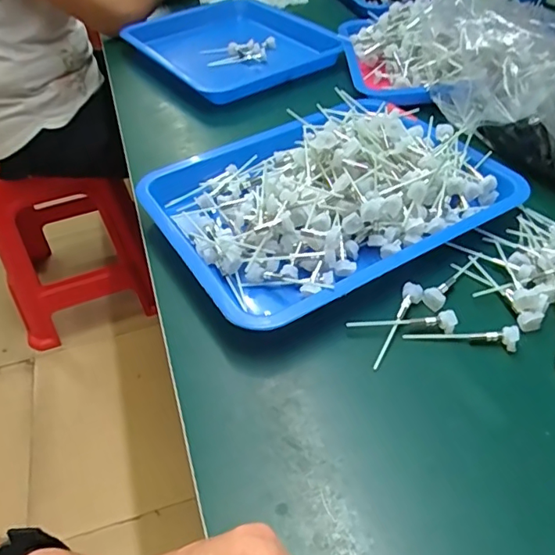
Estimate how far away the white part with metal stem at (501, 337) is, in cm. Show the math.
Edge pixels: (403, 338), (520, 338)
Real size: about 9.2 cm
Apparent size = 520 - 403 = 117 px
Focal length: about 520 px
Distance = focal length * real size / apparent size = 520 * 9.2 / 117 = 40.9 cm
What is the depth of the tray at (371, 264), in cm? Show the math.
Edge pixels: (221, 314), (511, 169)
Real size: about 32.7 cm
Apparent size = sqrt((511 - 221)^2 + (314 - 169)^2) = 324 px
Distance = focal length * real size / apparent size = 520 * 32.7 / 324 = 52.5 cm
